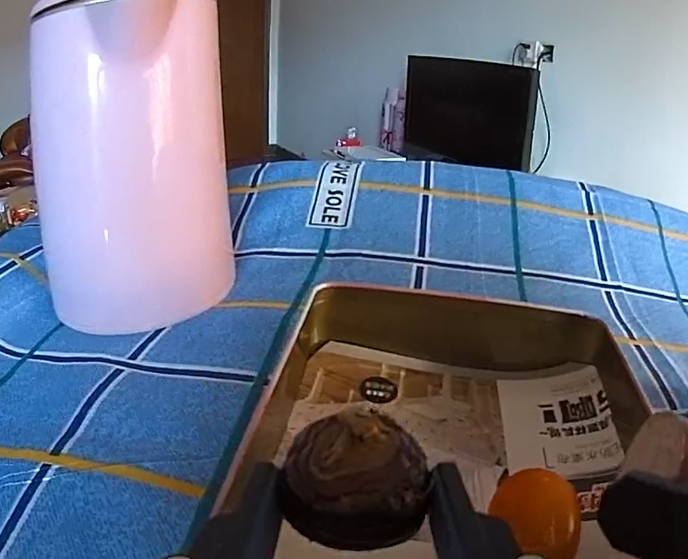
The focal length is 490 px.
1. What's the distance to the dark round fruit seen at (357, 487) from the camera position in mm? No need to be exact.
100
2. What's the distance to the spot at pixel (665, 94) from the camera position in mm? No need to be exact.
1164
3. What's the distance to the spot at pixel (351, 337) from the camera position in mm? No need to be exact.
255
4. What's the distance to the spot at pixel (404, 406) from the camera position in mm? No need to be exact.
224
5. What's the distance to the spot at pixel (600, 449) from the camera position in mm? No need to be exact.
186
6. What's the distance to the spot at pixel (187, 154) from the camera position in mm? No need to be exact.
272
7. How far away does the spot at pixel (111, 538) sit from the point where this was shot in mm? No need to be exact.
143
8. Find the distance between the spot at pixel (422, 170) and the camera. Measure in mm. No need to be exact.
432
